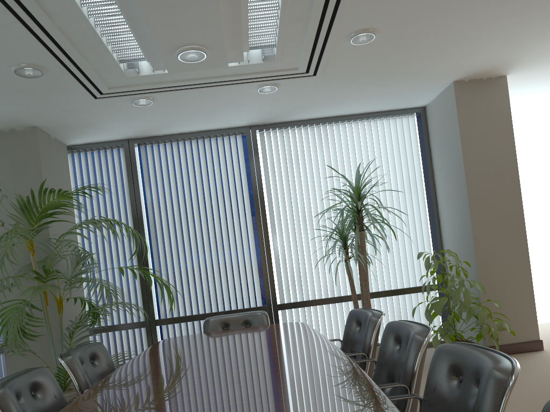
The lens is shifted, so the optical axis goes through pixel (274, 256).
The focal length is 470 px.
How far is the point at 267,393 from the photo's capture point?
2.12 meters

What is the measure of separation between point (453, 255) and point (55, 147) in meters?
4.55

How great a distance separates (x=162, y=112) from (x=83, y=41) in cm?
170

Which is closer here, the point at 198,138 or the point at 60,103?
the point at 60,103

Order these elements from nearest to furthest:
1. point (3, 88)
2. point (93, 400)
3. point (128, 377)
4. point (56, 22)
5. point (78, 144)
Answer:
1. point (93, 400)
2. point (128, 377)
3. point (56, 22)
4. point (3, 88)
5. point (78, 144)

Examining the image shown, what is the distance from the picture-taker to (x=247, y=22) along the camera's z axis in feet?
11.0

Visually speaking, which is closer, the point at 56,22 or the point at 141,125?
the point at 56,22

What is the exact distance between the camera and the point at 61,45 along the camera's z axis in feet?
11.0

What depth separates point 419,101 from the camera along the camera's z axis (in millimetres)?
5753

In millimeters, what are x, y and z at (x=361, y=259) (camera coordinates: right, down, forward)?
(986, 41, 5419)

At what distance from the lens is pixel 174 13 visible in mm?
2791

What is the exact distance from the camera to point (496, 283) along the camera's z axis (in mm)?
5166

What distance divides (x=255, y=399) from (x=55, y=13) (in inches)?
105

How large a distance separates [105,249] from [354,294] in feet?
10.3

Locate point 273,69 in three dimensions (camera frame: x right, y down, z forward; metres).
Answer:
(-0.02, -1.68, 4.25)

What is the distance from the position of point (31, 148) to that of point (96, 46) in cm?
200

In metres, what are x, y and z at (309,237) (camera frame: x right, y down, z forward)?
(0.44, -0.24, 6.09)

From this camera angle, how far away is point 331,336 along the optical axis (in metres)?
6.04

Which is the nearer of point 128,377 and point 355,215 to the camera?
point 128,377

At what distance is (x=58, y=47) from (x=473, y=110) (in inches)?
163

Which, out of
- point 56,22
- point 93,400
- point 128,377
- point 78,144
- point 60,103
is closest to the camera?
point 93,400

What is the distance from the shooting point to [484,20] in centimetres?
379

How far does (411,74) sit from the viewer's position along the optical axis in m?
4.80
